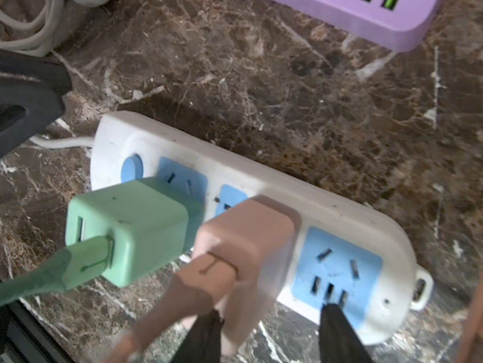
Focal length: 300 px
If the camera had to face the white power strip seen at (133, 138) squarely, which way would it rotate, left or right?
left

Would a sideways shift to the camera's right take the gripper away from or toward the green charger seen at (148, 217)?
away from

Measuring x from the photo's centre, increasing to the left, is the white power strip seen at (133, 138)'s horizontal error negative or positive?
positive

